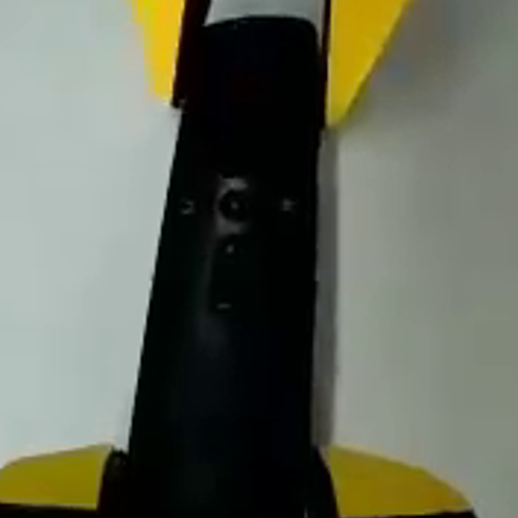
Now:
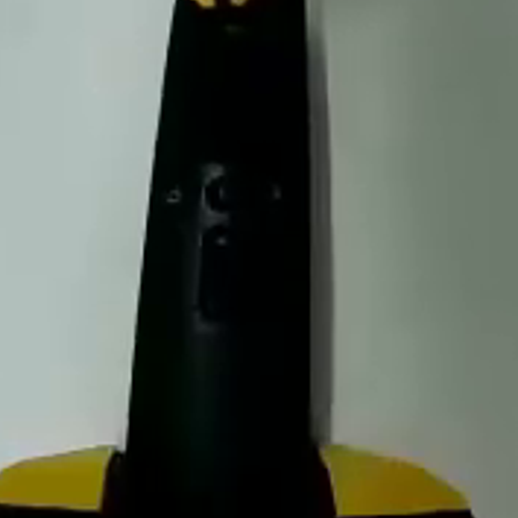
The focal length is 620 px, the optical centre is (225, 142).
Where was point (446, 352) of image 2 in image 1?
[444, 371]
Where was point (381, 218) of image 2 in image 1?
[383, 244]
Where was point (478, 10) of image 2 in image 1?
[477, 60]
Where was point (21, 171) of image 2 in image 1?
[39, 187]
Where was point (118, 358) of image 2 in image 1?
[123, 366]
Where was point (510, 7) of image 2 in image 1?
[508, 58]
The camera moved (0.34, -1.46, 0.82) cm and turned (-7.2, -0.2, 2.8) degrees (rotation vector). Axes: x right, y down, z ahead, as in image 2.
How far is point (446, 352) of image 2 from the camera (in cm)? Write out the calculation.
In image 1: (444, 371)
Lens distortion: too large to triangulate
Estimated depth: about 13.6 cm
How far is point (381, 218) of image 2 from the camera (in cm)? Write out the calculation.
In image 1: (383, 244)
Lens distortion: too large to triangulate
Estimated depth: about 15.4 cm
